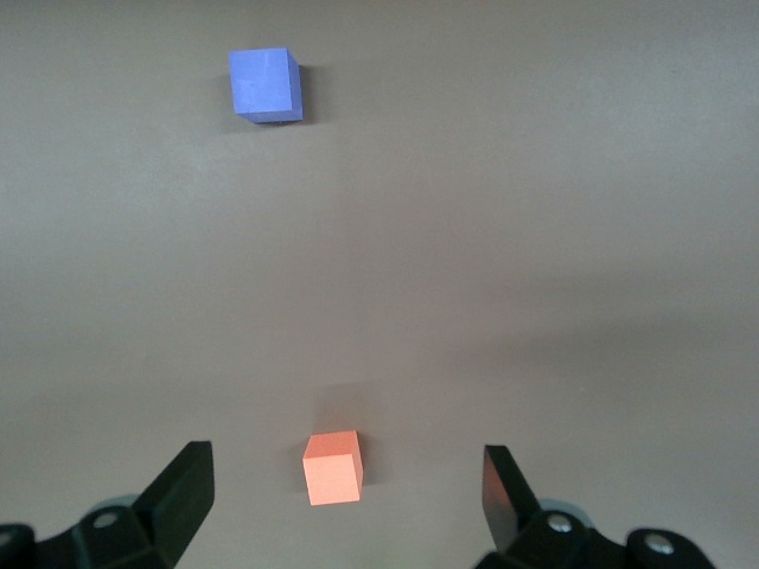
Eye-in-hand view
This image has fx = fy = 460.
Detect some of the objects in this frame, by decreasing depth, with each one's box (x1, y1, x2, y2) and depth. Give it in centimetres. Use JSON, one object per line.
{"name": "orange cube", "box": [302, 430, 363, 506], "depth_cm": 54.4}
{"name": "blue cube", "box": [229, 47, 304, 123], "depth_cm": 45.9}

